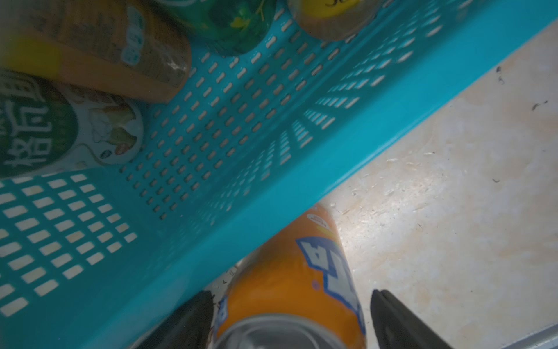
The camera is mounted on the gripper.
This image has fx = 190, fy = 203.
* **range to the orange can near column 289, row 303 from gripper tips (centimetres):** 3.0
